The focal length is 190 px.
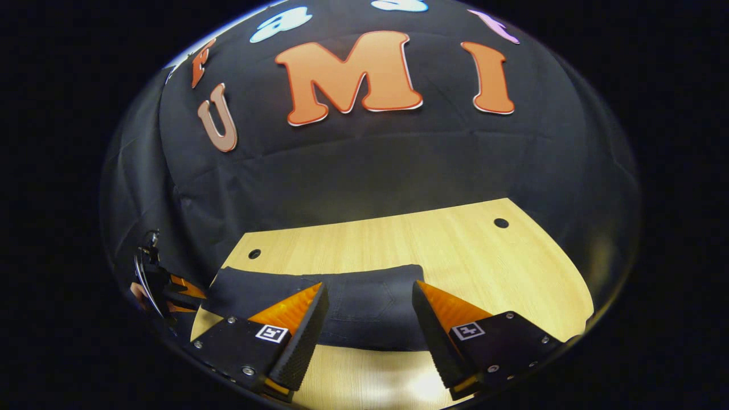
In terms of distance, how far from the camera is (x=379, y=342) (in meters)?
0.25

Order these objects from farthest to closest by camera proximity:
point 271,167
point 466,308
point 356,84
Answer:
point 271,167
point 356,84
point 466,308

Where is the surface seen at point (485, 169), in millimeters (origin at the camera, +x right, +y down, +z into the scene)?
(406, -153, 508)

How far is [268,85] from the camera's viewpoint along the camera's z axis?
357mm

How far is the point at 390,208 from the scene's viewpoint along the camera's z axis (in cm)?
62.3

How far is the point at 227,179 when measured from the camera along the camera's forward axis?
1.825 feet

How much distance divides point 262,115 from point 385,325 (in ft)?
2.26

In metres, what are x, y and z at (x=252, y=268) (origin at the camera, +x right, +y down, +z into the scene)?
(-0.385, 0.227, 0.504)

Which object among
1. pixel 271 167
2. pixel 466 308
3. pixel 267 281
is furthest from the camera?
pixel 271 167

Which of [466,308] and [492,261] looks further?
[492,261]

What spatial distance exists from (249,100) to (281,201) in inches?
17.00

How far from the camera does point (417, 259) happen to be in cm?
44.5

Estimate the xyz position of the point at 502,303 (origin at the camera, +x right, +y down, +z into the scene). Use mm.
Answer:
(295, 231, 259)

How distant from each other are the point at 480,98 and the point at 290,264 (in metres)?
0.80

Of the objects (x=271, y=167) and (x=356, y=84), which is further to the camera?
(x=271, y=167)

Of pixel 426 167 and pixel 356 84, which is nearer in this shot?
pixel 356 84

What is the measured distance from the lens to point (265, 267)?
1.655ft

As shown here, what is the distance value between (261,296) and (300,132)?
534 mm

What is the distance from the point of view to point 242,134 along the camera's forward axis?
461mm

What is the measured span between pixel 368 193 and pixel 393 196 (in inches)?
3.26

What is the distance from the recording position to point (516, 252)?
14.34 inches

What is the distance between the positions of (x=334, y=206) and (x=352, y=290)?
1.136 feet

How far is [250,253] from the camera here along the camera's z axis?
1.904 feet
